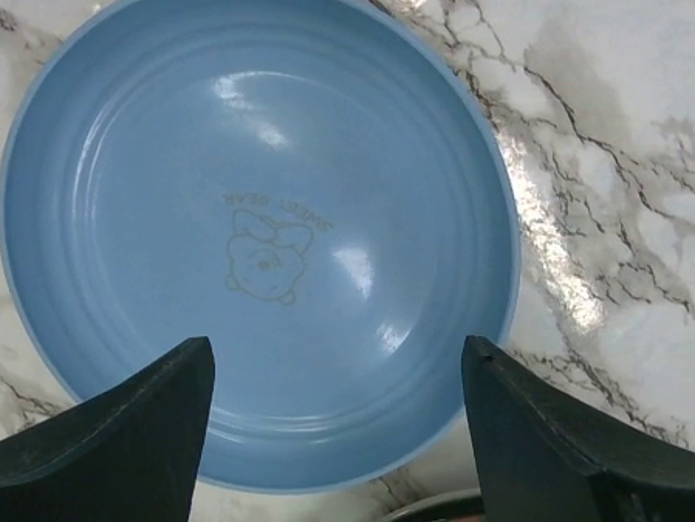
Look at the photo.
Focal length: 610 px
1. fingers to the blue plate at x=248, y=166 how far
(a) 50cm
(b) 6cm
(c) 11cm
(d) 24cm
(c) 11cm
